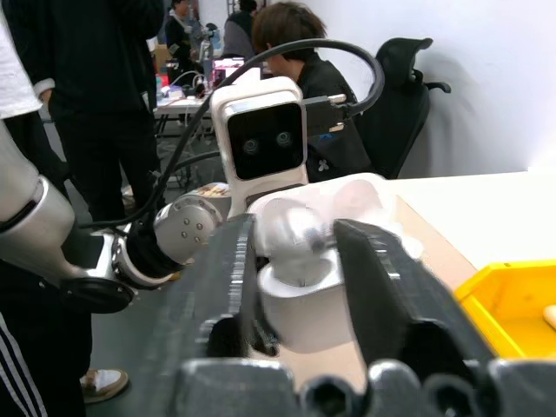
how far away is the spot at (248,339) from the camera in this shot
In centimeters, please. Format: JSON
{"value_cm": 6.2}

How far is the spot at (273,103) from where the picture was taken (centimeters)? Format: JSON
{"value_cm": 16.6}

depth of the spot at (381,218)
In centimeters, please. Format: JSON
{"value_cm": 12.6}

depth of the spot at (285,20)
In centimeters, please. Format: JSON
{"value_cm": 109.5}

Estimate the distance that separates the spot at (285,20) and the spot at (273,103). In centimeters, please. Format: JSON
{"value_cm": 108.0}

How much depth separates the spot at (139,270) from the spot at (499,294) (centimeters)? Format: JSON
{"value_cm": 5.3}

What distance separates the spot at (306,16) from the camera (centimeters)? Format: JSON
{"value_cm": 110.2}

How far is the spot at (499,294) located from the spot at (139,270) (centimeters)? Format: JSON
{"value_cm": 36.5}

